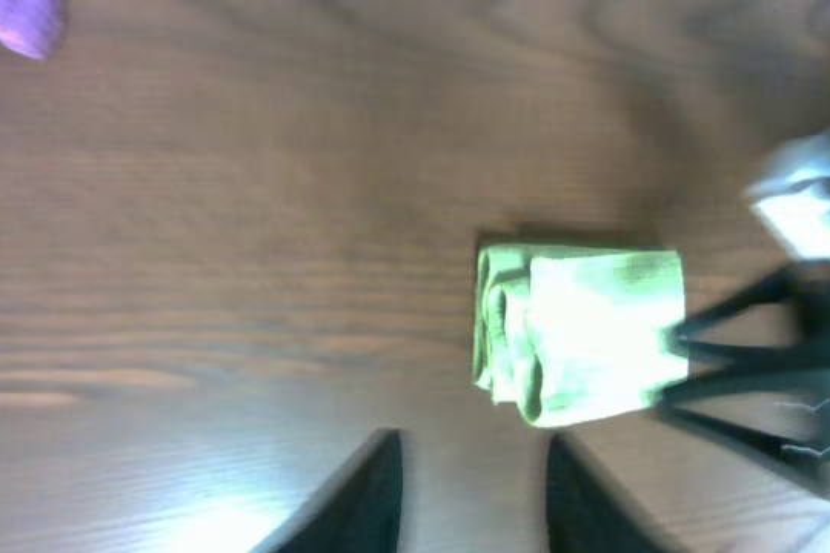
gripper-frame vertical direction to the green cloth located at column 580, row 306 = down
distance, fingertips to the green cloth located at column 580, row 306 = 24.7 centimetres
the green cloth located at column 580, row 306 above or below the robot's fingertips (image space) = above
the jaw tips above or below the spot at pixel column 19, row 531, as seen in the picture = above
